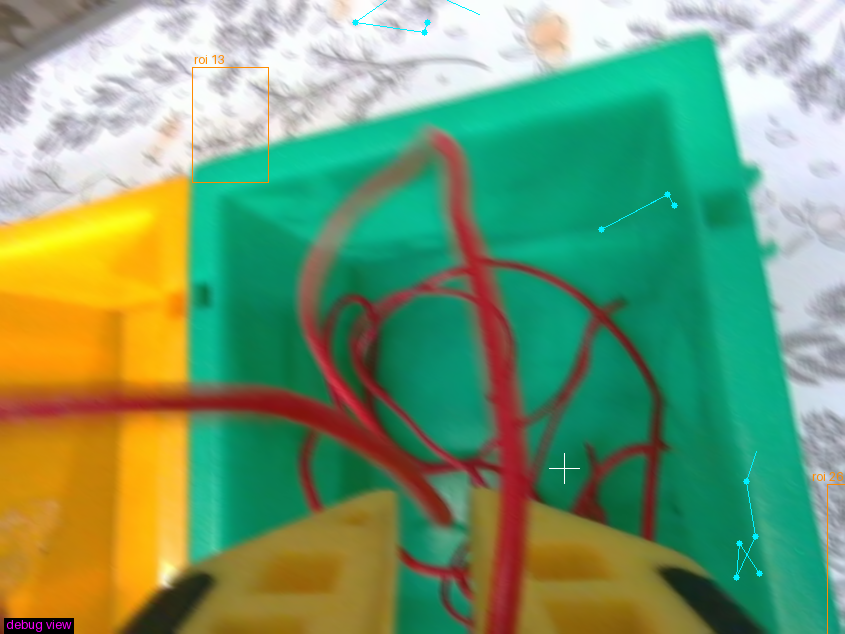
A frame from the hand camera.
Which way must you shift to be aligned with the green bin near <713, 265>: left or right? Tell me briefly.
The answer is right.
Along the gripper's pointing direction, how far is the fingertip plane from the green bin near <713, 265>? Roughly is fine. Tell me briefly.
I'd say 14 mm.
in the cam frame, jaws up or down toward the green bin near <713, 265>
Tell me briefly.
Head up to aim at the green bin near <713, 265>.
